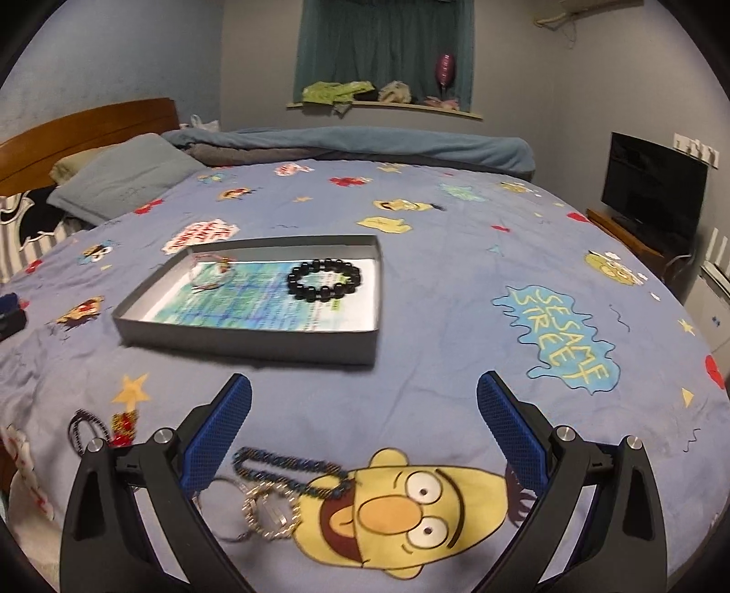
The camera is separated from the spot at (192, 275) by 359 millimeters.
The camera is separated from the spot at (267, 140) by 1095 millimeters.
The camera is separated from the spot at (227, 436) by 82 millimeters.
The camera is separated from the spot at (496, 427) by 87 millimeters.
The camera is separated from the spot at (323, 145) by 1089 millimeters.
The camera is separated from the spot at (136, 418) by 170 millimeters.
